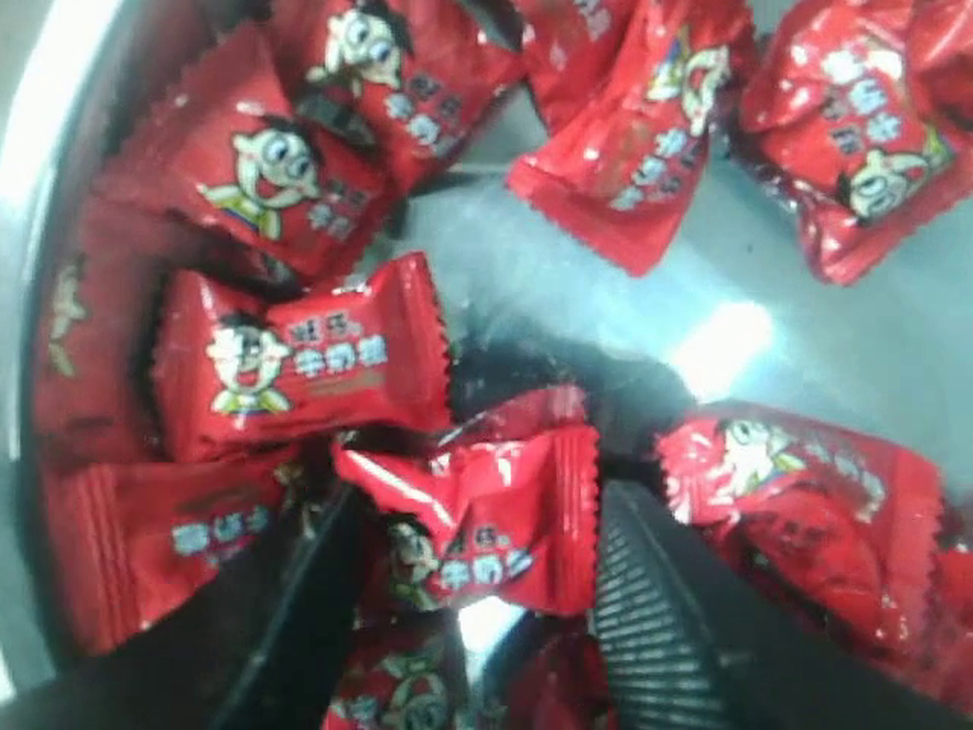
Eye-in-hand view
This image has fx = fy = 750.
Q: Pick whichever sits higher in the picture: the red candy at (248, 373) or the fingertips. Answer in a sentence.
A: In the picture, the red candy at (248, 373) appears higher than the fingertips.
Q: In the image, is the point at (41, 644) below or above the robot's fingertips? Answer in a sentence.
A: The point at (41, 644) appears below the robot's fingertips in the image.
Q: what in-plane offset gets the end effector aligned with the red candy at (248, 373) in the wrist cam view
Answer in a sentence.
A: The offset is 3.3 centimeters to the left and 3.0 centimeters up.
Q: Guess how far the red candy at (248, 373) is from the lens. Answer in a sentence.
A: It's 10.6 centimeters away.
